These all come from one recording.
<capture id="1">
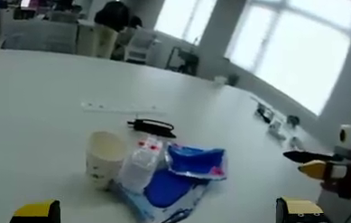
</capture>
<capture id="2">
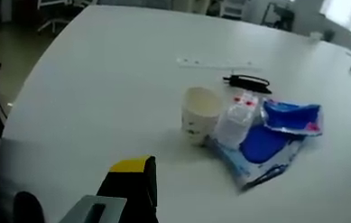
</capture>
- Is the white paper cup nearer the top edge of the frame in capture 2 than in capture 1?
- yes
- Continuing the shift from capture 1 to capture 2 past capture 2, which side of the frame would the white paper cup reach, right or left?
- right
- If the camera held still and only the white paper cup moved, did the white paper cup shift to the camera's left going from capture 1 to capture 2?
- no
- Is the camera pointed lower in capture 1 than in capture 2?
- no
